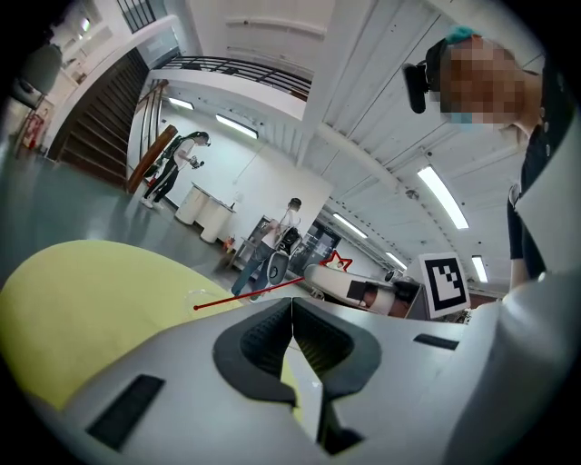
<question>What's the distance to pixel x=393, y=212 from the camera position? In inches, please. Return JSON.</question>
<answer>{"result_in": 97.6}</answer>
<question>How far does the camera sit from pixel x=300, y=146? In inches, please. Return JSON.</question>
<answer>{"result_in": 89.0}</answer>
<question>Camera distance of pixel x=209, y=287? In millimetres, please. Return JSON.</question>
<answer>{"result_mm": 420}</answer>
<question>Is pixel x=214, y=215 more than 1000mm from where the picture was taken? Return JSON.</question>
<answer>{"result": true}</answer>
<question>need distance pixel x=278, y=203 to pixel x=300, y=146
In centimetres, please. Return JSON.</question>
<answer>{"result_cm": 120.7}</answer>
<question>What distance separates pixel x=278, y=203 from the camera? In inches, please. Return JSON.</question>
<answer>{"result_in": 111.2}</answer>
